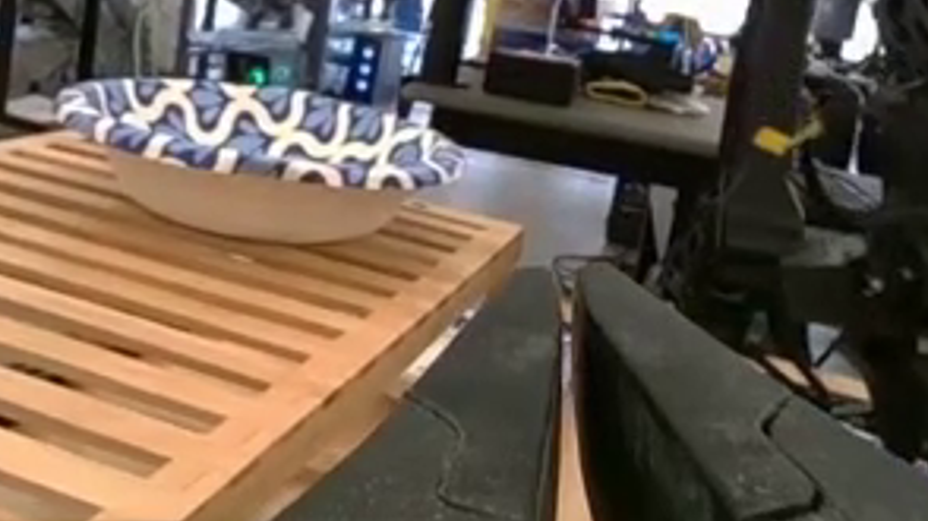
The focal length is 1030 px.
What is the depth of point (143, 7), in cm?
378.3
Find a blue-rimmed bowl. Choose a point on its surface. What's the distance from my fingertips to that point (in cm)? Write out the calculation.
Where the fingertips would meet: at (580, 321), depth ~ 11.0 cm
Blue-rimmed bowl: at (257, 162), depth ~ 39.0 cm
Ahead = object depth - fingertip depth = 39.0 - 11.0 = 28.0 cm
Right of the fingertips ~ -9.7 cm
Down from the fingertips ~ -1.1 cm
Total distance = sqrt(ahead**2 + right**2 + down**2) = sqrt(28.0**2 + (-9.7)**2 + (-1.1)**2) = 29.7 cm
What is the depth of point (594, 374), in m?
0.09
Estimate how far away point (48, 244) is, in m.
0.38
